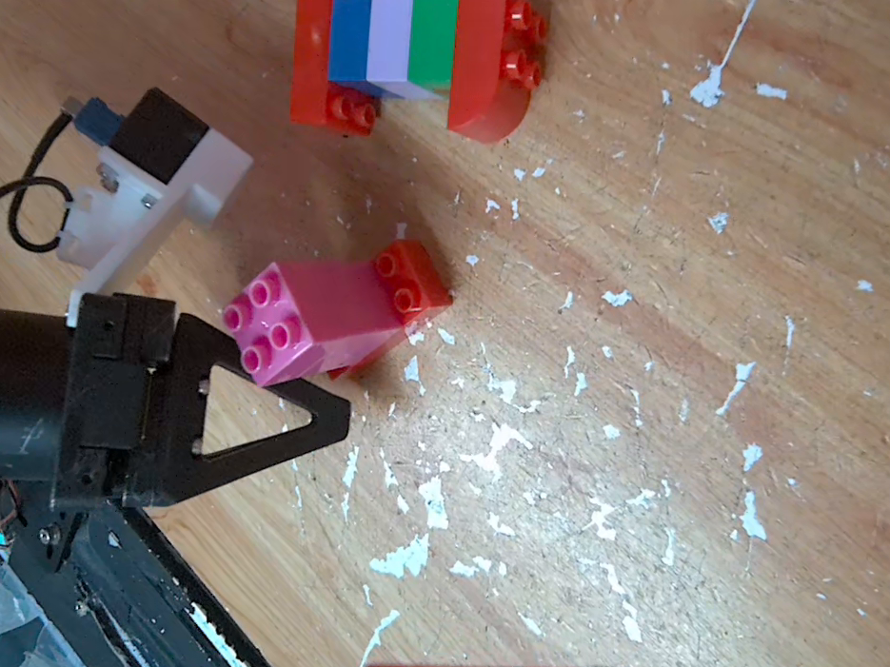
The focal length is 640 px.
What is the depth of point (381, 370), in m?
0.306
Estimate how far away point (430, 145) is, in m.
0.282
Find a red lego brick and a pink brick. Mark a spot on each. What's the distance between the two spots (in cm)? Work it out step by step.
Red lego brick: pixel (503, 30), depth ≈ 22.8 cm
Pink brick: pixel (312, 316), depth ≈ 24.7 cm
Gap in the image plane ≈ 11.9 cm
Depth gap = 24.7 − 22.8 = 1.9 cm
Distance = √(gap in the image plane² + depth gap²) = √(11.9² + 1.9²) = 12.1 cm
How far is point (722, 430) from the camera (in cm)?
23.9
